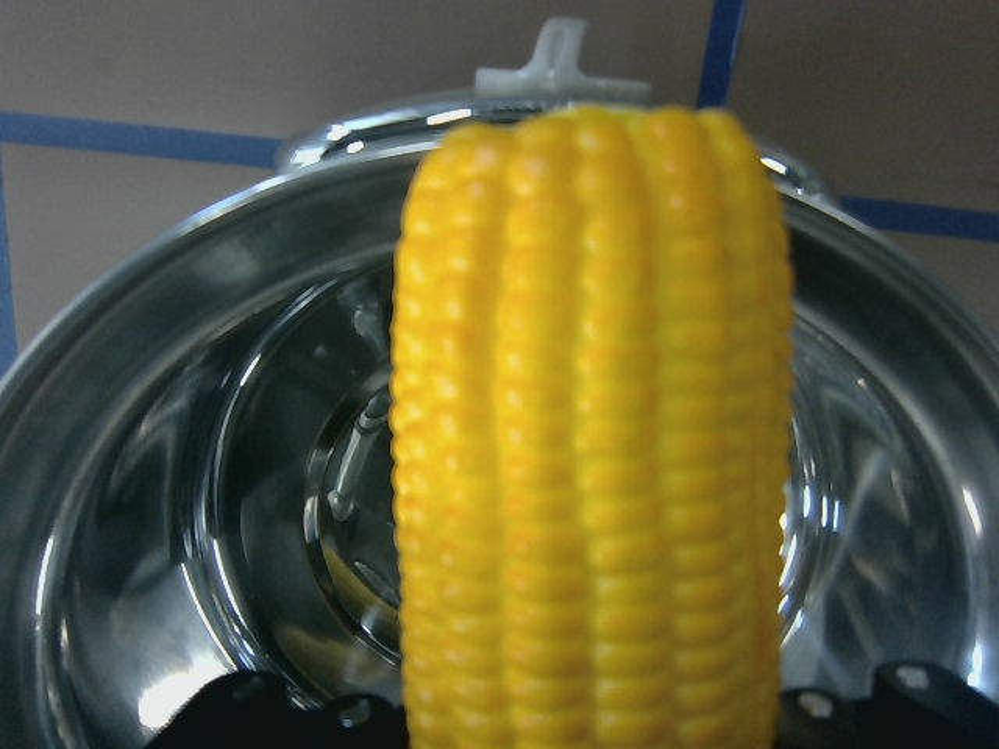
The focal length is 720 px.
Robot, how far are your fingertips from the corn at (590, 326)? Right now, the corn at (590, 326) is 97 millimeters from the gripper tips.
